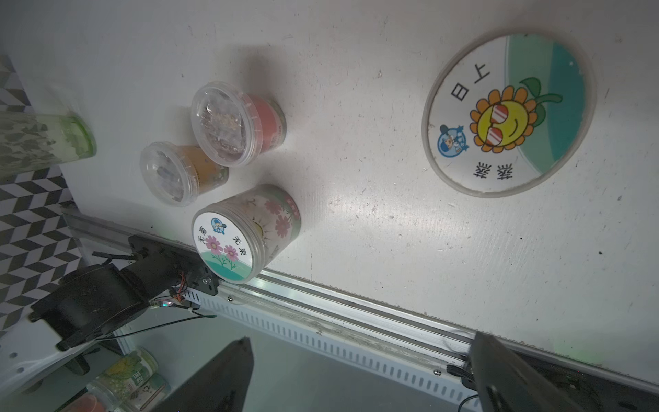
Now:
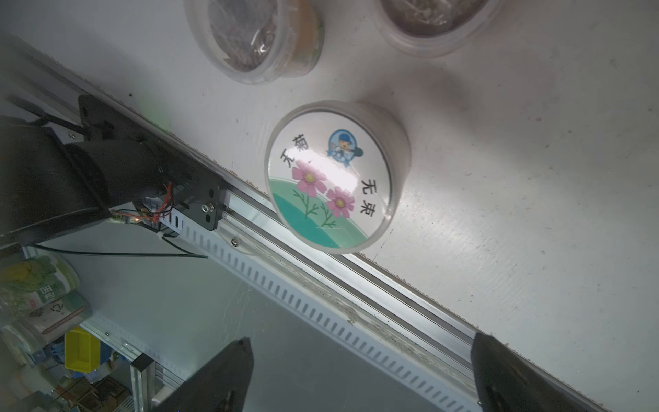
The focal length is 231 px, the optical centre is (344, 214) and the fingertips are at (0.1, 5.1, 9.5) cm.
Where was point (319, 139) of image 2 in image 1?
[208, 225]
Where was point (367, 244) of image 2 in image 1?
[255, 270]
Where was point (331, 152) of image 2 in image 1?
[215, 230]
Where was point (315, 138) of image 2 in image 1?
[206, 226]
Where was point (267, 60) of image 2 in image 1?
[184, 192]
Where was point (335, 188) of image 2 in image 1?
[225, 246]
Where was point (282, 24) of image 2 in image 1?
[183, 175]
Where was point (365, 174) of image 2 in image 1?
[232, 235]
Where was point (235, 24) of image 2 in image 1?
[169, 181]
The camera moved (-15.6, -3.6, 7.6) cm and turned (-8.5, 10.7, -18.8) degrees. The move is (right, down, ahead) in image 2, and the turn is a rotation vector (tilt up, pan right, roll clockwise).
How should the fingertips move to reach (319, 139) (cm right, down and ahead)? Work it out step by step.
In image 1: (208, 225)
Lens distortion: small
With the camera's turn undone = (208, 225) rotated by (8.5, -10.7, 18.8) degrees = (150, 130)
Disparity in x = 150 - 319 = -169 px
Pixels from centre = 150 - 344 = -194 px
Depth = (focal length · move right - pixels from centre · move ahead) / disparity = (231 · (-15.6) - (-194) · 7.6) / (-169) = (-3603.6 - (-1474.4)) / (-169) = -2129.2 / (-169) = 12.6 cm
Right of the camera ≈ -1.4 cm
Down from the camera ≈ -3.8 cm
Offset = (right, down, depth) - fingertips = (-1.4, -3.8, 12.6) - (0.1, 5.1, 9.5) = (-1.5, -8.9, 3.1) cm
Between the fingers? no
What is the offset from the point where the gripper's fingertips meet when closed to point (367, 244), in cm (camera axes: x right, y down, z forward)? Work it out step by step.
In image 1: (255, 270)
Lens distortion: small
With the camera's turn undone = (255, 270) rotated by (8.5, -10.7, 18.8) degrees = (194, 198)
Disparity in x = 194 - 367 = -173 px
Pixels from centre = 194 - 344 = -150 px
Depth = (focal length · move right - pixels from centre · move ahead) / disparity = (231 · (-15.6) - (-150) · 7.6) / (-173) = (-3603.6 - (-1140)) / (-173) = -2463.6 / (-173) = 14.2 cm
Right of the camera = (x - centre x) · depth / focal length = (367 - 344) · 14.2 / 231 = 1.4 cm
Down from the camera = (y - centre y) · depth / focal length = (244 - 214) · 14.2 / 231 = 1.8 cm
Offset = (right, down, depth) - fingertips = (1.4, 1.8, 14.2) - (0.1, 5.1, 9.5) = (1.3, -3.3, 4.7) cm
Between the fingers? no
